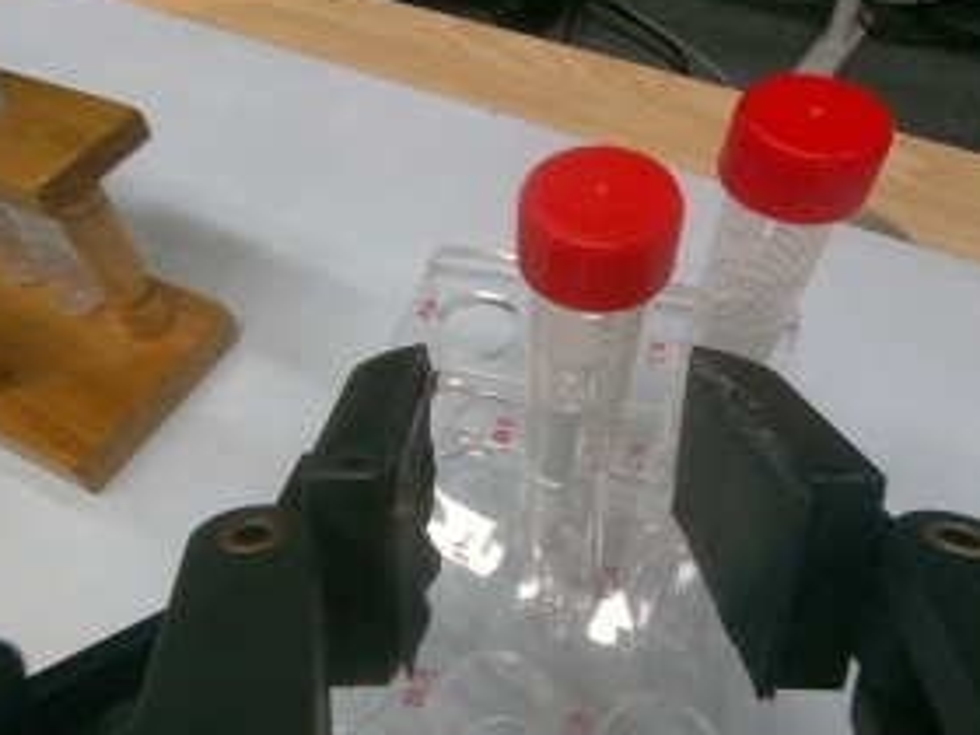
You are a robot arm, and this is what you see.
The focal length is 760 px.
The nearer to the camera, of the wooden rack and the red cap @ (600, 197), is the red cap.
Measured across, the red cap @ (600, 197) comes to two centimetres.
